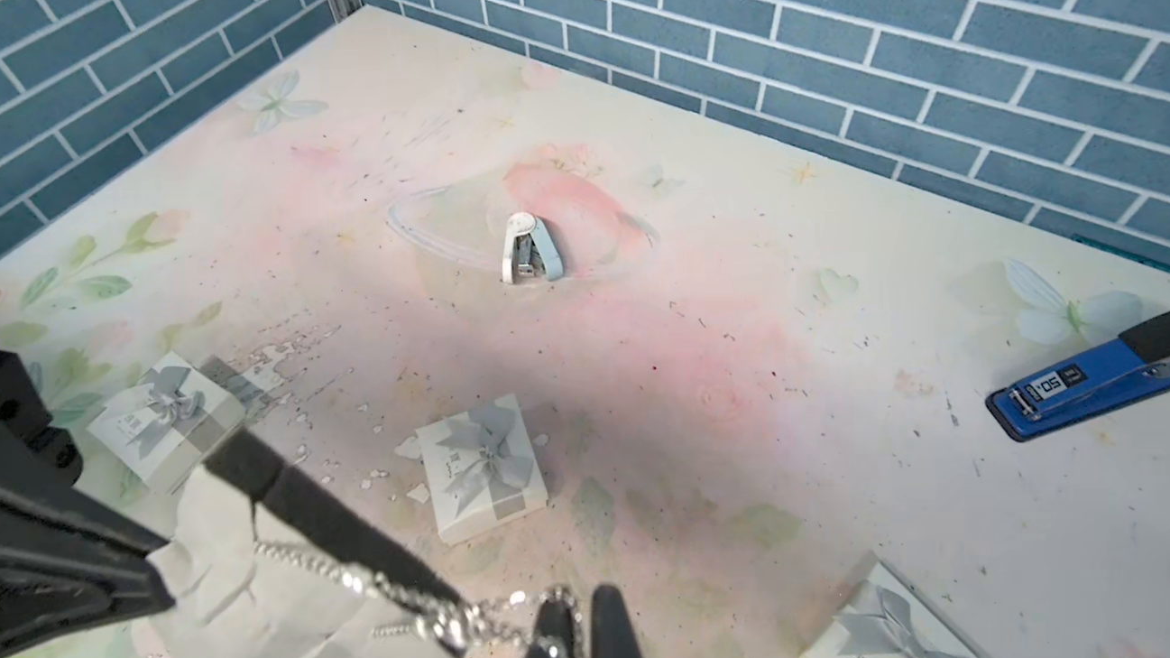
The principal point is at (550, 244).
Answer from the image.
Question: Camera-frame coordinates of the blue stapler (x right, y up, z backward), in cm?
Answer: (39.8, -7.1, -43.8)

